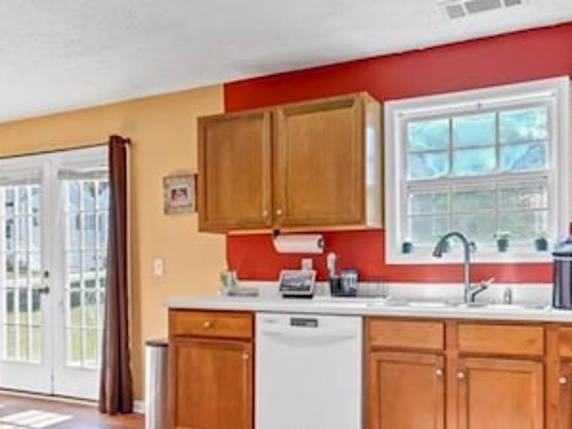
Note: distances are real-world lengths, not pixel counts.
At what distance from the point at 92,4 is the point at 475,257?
243 centimetres

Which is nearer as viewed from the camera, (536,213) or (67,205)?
(536,213)

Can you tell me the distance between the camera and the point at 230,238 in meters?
3.97

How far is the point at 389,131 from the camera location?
3387 millimetres

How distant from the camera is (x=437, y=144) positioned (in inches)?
130

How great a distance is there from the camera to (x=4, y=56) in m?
3.64

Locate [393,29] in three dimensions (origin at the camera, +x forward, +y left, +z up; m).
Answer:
(3.10, -0.61, 1.02)

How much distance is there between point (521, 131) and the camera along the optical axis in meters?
3.05

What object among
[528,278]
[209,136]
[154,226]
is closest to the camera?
[528,278]

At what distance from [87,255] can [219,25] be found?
244 cm

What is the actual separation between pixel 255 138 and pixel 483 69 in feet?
4.64

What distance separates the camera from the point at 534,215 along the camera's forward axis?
2.98 m

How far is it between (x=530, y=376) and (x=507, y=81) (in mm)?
1662

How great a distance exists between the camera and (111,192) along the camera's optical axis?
437 cm

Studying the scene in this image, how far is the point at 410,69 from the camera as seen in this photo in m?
3.37

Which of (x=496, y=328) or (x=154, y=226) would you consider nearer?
(x=496, y=328)

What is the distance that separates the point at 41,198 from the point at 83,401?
180 cm

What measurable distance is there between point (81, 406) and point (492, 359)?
345 centimetres

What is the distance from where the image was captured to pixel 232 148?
357 centimetres

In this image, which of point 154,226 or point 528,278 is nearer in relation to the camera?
point 528,278

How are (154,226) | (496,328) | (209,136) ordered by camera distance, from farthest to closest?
(154,226) → (209,136) → (496,328)

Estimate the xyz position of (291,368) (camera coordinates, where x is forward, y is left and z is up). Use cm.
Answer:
(288, -4, -84)

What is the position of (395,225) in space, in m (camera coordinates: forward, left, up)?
(3.31, -0.68, -0.07)
